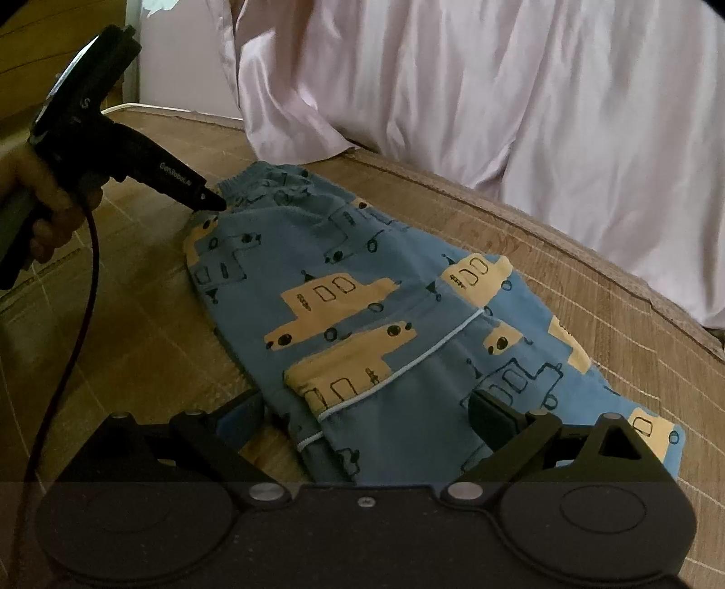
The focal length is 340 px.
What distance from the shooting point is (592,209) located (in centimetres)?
35.2

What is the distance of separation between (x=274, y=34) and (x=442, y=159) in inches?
12.36

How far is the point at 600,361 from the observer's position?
0.740 ft

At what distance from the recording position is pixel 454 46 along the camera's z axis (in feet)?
1.133

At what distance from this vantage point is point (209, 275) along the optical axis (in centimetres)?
21.6

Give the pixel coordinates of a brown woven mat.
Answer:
(136, 340)

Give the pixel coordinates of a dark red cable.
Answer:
[91,294]

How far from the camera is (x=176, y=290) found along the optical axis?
0.205 m

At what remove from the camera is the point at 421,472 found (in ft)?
0.462

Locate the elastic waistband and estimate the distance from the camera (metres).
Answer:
[254,179], 0.298 metres

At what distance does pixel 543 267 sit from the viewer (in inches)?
12.34

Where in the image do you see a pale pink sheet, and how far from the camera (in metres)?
[499, 100], 0.363 metres

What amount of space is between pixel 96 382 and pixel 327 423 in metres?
0.133

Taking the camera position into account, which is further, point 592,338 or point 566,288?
point 566,288

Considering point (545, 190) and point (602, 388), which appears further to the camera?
point (545, 190)

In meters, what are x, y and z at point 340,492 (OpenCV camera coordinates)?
(-0.006, 0.032, 0.054)

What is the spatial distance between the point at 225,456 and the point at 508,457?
0.206 feet

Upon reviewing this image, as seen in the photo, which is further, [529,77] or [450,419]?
[529,77]

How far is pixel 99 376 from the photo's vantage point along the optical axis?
0.143 m

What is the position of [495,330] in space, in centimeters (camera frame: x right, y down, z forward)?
(7.9, 1.1, 20.9)

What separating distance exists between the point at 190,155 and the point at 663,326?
65.6cm
